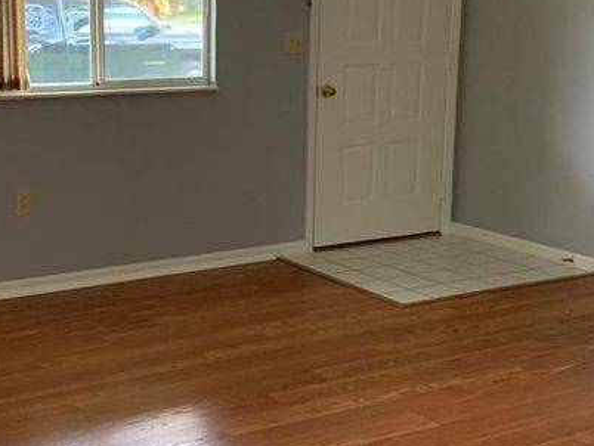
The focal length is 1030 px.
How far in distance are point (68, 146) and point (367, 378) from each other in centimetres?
176

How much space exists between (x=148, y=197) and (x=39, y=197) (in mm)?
533

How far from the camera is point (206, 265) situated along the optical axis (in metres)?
5.02

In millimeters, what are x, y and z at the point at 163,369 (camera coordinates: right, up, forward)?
(-483, -528, 3681)

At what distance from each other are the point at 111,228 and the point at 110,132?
0.45 m

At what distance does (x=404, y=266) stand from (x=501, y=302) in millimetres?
660

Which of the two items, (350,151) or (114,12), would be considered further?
(350,151)

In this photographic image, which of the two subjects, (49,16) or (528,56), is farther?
(528,56)

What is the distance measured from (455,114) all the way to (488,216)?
23.3 inches

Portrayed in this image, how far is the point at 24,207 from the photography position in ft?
14.6

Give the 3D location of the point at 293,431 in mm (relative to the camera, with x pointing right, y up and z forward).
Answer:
(-15, -645, 3194)

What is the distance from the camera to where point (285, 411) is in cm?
335

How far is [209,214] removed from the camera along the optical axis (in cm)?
498

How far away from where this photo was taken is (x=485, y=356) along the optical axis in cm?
392

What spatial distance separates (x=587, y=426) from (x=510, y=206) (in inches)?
94.0

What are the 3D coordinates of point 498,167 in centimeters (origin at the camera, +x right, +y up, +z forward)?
(107, 30, 561)

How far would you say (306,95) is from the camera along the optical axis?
17.0 ft

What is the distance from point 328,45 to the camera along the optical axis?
5208 mm

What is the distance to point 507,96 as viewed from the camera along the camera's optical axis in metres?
5.51

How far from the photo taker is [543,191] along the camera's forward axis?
5380mm
